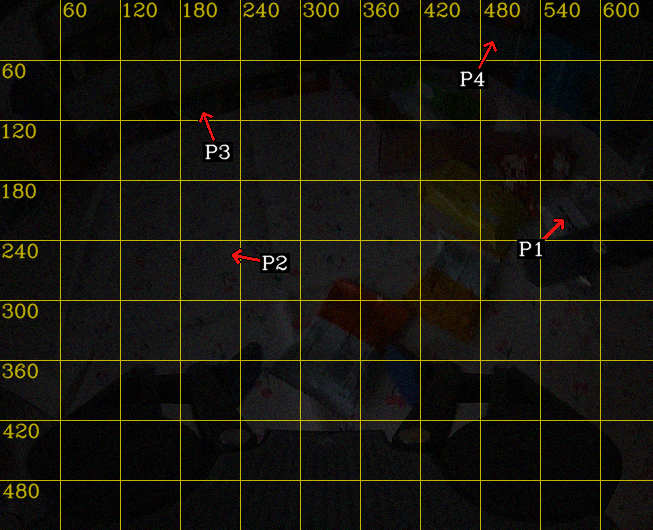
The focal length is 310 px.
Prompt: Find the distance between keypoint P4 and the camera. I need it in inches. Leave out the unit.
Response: 31.8

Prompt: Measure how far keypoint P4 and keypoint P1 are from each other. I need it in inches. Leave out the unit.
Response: 47.0

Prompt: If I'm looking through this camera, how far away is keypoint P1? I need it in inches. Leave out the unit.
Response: 8.0

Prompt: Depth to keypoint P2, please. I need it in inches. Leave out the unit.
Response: 8.5

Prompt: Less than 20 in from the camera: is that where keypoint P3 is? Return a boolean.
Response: False

